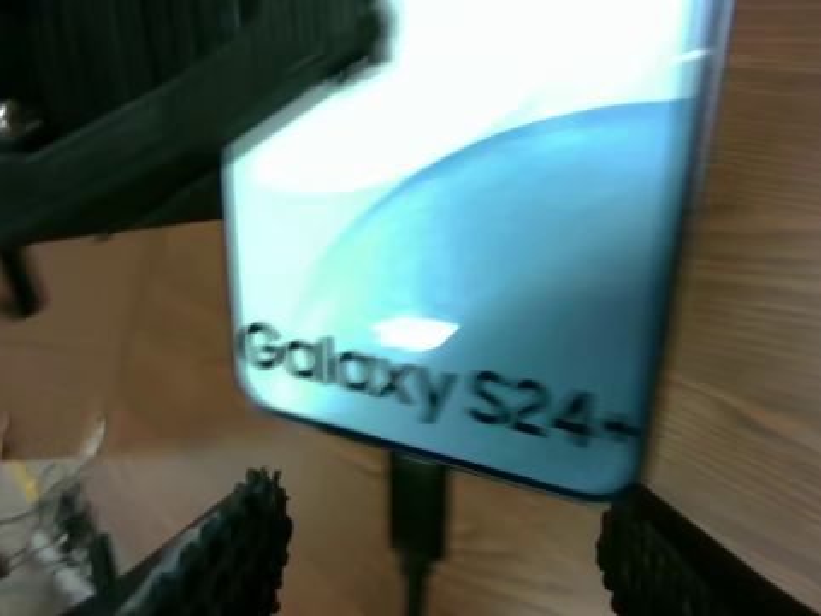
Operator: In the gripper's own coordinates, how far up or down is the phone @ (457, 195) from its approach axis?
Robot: 5.2 cm up
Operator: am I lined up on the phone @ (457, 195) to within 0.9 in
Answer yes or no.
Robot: No
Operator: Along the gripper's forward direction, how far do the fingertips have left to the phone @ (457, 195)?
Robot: Around 0.9 cm
